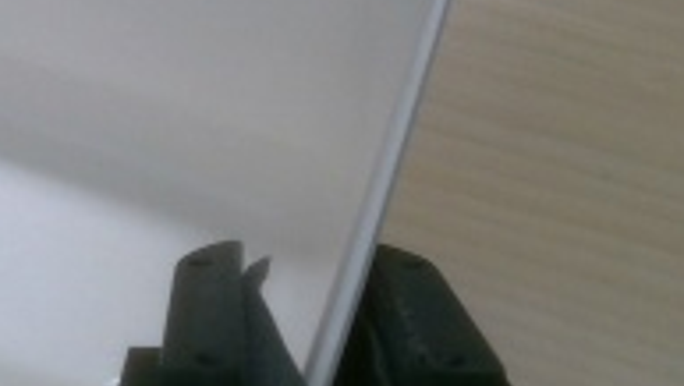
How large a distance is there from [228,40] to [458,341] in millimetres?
156

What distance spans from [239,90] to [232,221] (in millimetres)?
44

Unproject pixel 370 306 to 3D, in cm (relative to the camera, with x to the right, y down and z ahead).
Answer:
(0.3, 1.3, 8.9)

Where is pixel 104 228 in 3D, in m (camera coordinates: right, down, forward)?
(-0.078, 0.011, 0.245)

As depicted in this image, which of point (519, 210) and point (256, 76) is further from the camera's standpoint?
point (519, 210)

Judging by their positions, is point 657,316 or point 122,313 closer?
point 122,313

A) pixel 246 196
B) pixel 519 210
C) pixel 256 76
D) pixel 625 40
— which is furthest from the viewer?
pixel 625 40

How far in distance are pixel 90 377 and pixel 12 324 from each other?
0.103 ft

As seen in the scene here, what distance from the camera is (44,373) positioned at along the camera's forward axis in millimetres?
219

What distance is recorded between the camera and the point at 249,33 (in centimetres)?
21.4

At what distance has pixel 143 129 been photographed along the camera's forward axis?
24.3cm

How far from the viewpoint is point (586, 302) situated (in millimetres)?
256

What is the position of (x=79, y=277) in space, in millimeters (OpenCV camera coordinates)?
(-83, 27, 236)

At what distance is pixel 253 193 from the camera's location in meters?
0.245

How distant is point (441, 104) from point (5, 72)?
0.152m

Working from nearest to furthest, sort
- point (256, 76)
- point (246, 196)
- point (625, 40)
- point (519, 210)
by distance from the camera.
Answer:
point (256, 76) < point (246, 196) < point (519, 210) < point (625, 40)

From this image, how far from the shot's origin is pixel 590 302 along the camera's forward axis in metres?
0.256

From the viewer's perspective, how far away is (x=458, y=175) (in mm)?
275

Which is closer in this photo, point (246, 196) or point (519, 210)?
point (246, 196)

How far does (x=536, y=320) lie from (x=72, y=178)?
0.157m

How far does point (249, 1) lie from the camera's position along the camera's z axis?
20.7cm

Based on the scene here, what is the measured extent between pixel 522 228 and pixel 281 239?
0.081 m

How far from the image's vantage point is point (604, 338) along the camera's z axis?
9.85 inches
